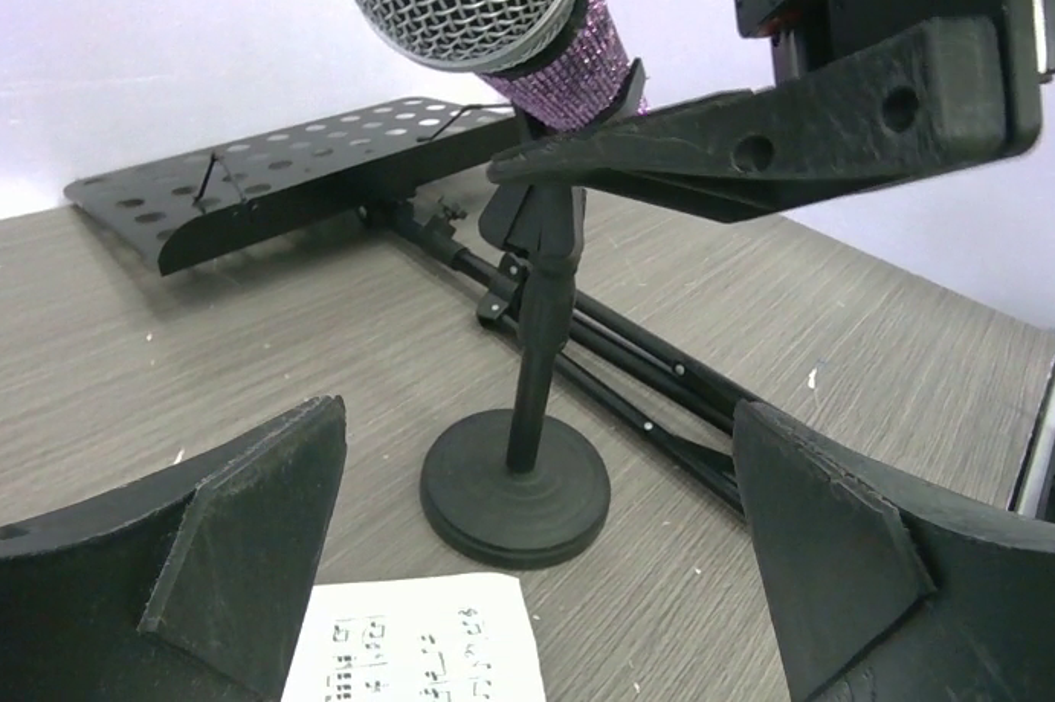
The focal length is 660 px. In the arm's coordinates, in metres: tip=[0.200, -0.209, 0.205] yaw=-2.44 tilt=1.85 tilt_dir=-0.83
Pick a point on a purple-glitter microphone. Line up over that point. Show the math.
Purple-glitter microphone: pixel (515, 26)
Spot straight below the gripper: below the picture
Offset right in the picture ≈ -0.016 m
Offset up in the picture ≈ 0.034 m
Picture right, in the arm's axes = (cos(yaw), sin(yaw)) = (cos(-2.44), sin(-2.44)) = (-0.764, -0.645)
Picture up, in the arm's axes = (-sin(yaw), cos(yaw)) = (0.645, -0.764)
Move = offset right × picture right + offset up × picture up = -0.016 × (-0.764, -0.645) + 0.034 × (0.645, -0.764) = (0.034, -0.016) m
New position = tip + move = (0.200, -0.209) + (0.034, -0.016) = (0.234, -0.225) m
Distance to move = √(0.034² + (-0.016)²) = 0.038 m
Already lined up (within 0.02 m)? 0.038 ≥ 0.02, so no
